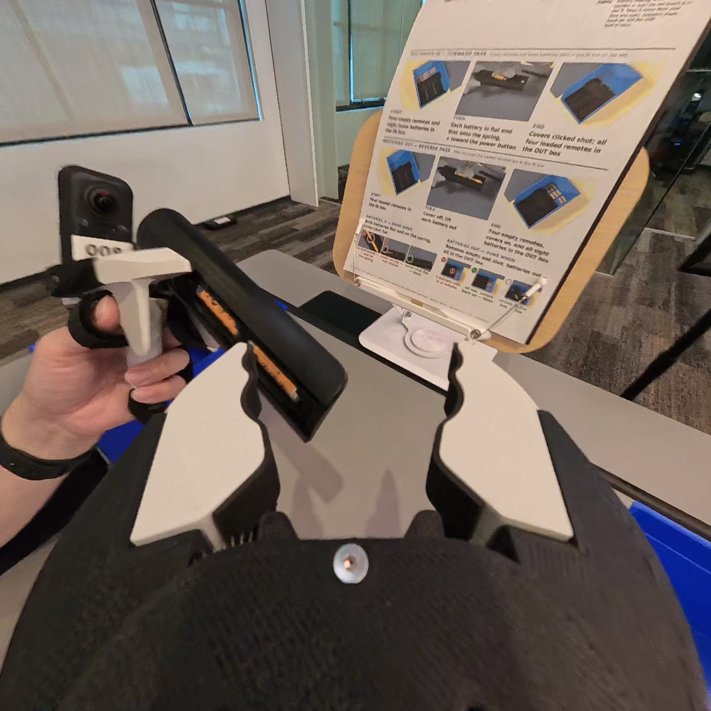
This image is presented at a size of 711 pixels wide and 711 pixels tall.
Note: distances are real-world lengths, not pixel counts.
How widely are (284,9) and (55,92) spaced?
181.9 cm

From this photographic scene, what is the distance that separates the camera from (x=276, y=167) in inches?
124.47

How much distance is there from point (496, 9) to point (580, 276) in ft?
0.994

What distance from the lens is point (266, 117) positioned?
287.1cm

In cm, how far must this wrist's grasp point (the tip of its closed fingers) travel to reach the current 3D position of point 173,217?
14.1

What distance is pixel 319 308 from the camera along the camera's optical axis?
651 millimetres

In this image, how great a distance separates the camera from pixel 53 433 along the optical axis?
22.5 cm

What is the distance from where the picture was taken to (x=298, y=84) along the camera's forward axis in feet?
8.802

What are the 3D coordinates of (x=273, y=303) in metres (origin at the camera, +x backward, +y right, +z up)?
(-0.155, -0.043, 0.027)

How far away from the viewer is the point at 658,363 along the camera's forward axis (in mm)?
745

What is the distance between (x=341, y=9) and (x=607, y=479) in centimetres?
463.0

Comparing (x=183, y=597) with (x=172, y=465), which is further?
(x=172, y=465)

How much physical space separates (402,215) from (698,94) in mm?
6287

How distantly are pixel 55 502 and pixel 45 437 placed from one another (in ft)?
0.628

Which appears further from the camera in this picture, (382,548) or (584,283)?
(584,283)

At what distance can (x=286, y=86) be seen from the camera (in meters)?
2.757

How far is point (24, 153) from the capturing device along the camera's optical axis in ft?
6.003

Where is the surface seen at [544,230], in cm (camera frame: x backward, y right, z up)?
(-32.4, 20.5, 13.5)

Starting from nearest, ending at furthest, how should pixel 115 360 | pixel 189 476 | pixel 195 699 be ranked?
pixel 195 699 → pixel 189 476 → pixel 115 360

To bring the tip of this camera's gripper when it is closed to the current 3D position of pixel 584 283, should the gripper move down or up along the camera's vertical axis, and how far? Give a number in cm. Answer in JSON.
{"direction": "up", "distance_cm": 7.0}

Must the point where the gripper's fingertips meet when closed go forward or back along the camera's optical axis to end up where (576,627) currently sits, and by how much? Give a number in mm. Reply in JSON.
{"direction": "back", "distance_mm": 102}

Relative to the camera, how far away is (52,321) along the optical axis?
1.785 metres

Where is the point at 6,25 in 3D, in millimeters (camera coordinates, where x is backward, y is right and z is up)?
(-1636, -1912, 1811)

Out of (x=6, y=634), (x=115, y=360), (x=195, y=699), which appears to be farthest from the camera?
(x=6, y=634)

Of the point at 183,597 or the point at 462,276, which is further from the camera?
the point at 462,276

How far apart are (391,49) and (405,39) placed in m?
0.333

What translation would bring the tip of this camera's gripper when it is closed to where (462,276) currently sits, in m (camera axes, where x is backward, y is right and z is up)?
(-0.238, 0.139, 0.095)
